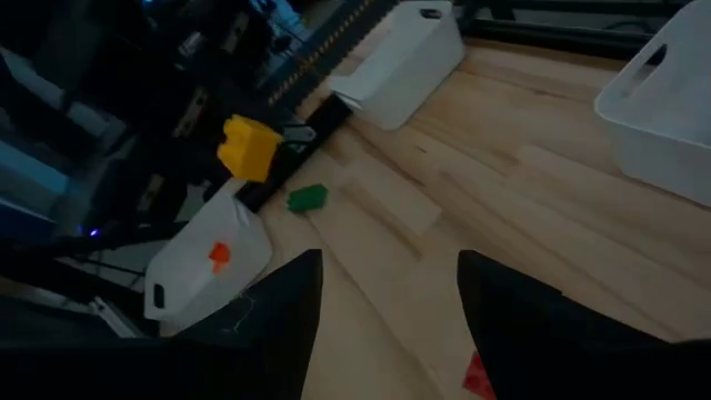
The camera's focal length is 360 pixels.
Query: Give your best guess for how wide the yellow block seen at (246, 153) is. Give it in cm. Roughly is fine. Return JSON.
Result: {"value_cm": 3}
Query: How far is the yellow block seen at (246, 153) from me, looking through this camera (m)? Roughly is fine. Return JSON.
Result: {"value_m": 0.21}
